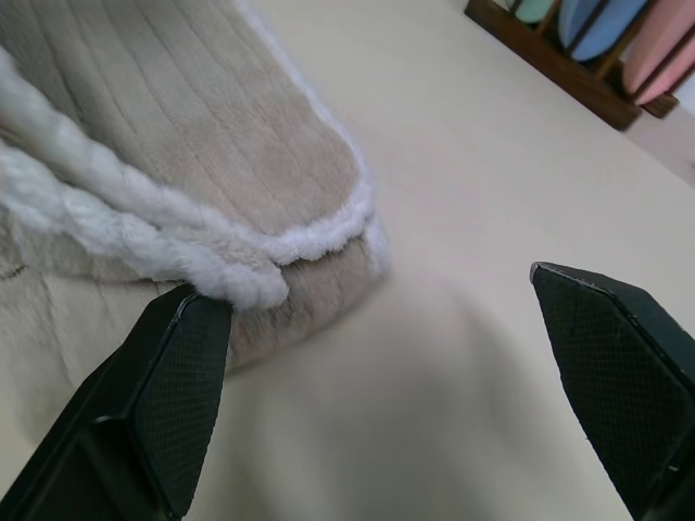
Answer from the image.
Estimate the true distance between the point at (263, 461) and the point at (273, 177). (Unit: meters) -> Estimated: 0.081 m.
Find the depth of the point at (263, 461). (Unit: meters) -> Looks like 0.112 m.
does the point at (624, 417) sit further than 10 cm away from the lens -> nope
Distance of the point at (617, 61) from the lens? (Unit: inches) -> 14.3 in.
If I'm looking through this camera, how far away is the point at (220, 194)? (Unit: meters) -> I'd estimate 0.122 m.
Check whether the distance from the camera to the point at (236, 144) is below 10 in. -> yep
